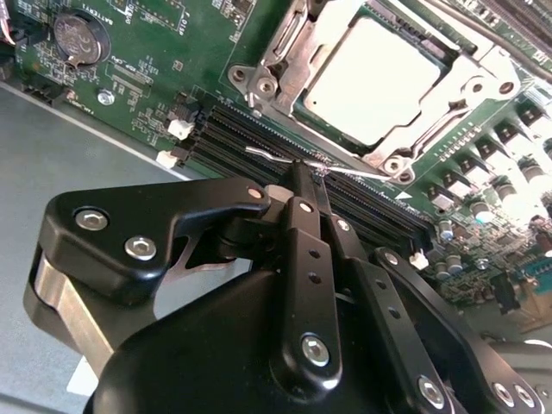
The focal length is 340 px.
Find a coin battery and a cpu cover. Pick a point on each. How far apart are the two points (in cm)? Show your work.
Coin battery: at (77, 36), depth ≈ 14.3 cm
Cpu cover: at (285, 47), depth ≈ 13.2 cm
Gap across the image ≈ 8.8 cm
Depth gap = 14.3 − 13.2 = 1.1 cm
Distance = √(gap across the image² + depth gap²) = √(8.8² + 1.1²) = 8.9 cm
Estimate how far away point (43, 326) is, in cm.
8.1
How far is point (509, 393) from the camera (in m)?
0.079
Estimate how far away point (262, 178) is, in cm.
18.5
